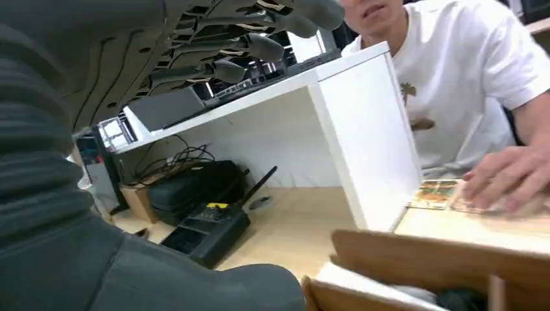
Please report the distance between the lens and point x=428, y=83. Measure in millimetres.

689 millimetres

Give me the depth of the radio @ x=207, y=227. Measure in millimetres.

541 millimetres

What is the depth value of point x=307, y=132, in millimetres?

621 millimetres

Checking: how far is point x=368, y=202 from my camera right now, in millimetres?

367 millimetres

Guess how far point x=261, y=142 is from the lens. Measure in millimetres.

715 millimetres

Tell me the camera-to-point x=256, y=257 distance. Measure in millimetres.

474 millimetres

